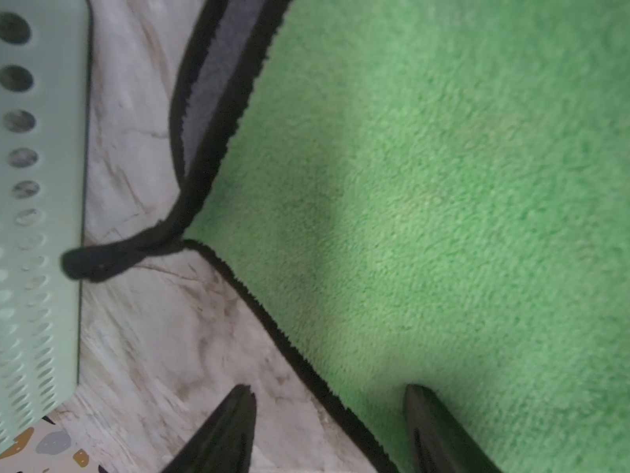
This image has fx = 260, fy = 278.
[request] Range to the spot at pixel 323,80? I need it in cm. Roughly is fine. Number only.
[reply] 7
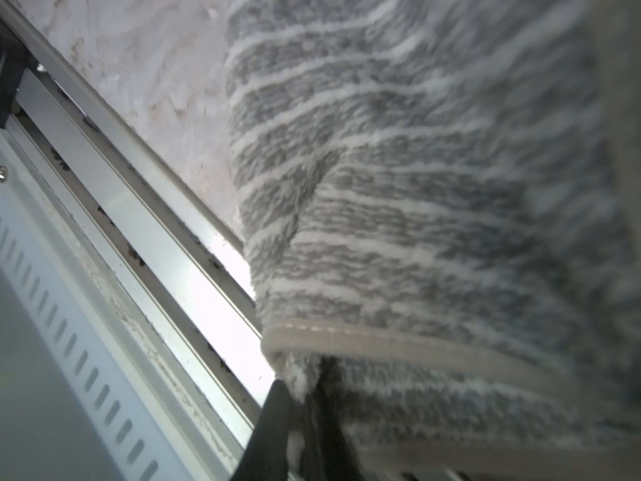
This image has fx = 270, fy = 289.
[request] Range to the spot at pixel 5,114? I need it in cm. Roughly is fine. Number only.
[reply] 16
